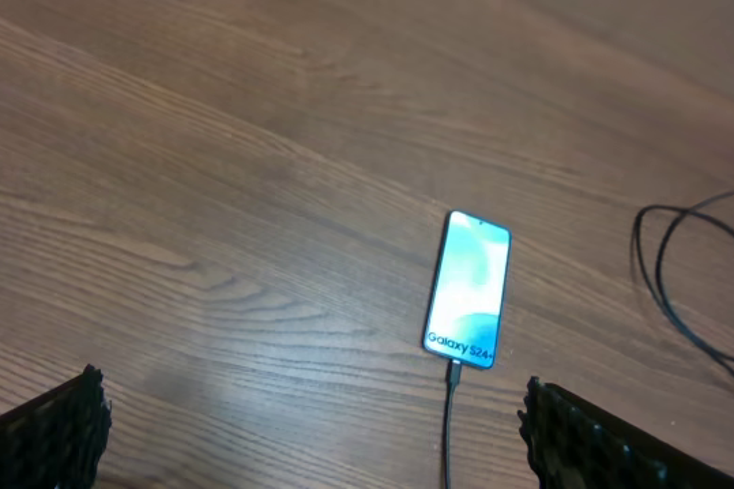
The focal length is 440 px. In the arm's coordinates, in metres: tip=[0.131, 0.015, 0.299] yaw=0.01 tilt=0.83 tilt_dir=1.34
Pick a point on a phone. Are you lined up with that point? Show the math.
Phone: at (462, 327)
Going straight down, the gripper lands at: (227, 401)
Gap right in the picture ≈ 0.223 m
Gap up in the picture ≈ 0.072 m
Picture right, in the arm's axes = (cos(yaw), sin(yaw)) = (cos(0.01), sin(0.01)) = (1.000, 0.010)
Picture up, in the arm's axes = (-sin(yaw), cos(yaw)) = (-0.010, 1.000)
Move = gap right × picture right + gap up × picture up = 0.223 × (1.000, 0.010) + 0.072 × (-0.010, 1.000) = (0.222, 0.074) m
New position = tip + move = (0.131, 0.015) + (0.222, 0.074) = (0.353, 0.089) m
Distance to move = √(0.222² + 0.074²) = 0.234 m
Lined up (within 0.02 m)? 0.234 ≥ 0.02, so no
